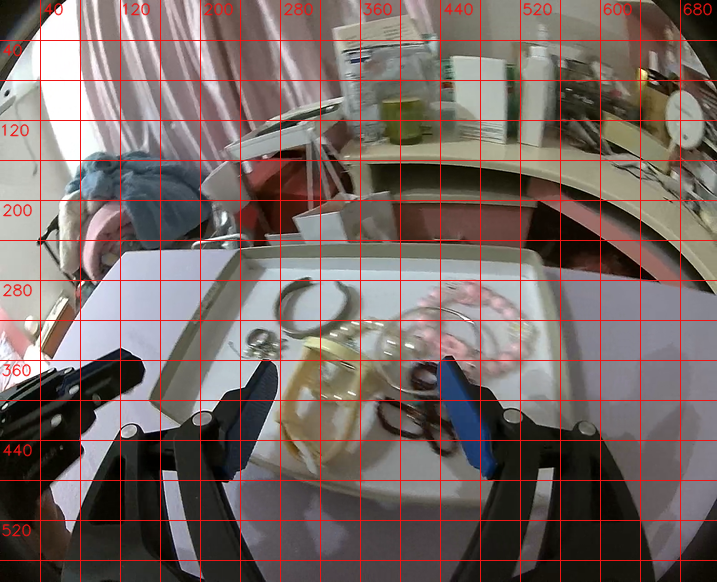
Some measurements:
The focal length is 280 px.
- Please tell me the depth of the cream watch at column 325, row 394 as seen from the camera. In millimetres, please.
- 177 millimeters
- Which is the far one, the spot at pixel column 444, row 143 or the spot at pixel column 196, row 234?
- the spot at pixel column 196, row 234
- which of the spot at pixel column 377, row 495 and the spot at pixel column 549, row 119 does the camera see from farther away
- the spot at pixel column 549, row 119
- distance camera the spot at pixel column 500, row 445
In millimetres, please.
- 62 millimeters
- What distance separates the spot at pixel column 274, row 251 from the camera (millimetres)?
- 273 millimeters
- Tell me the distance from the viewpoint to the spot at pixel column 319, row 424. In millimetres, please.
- 168 millimeters
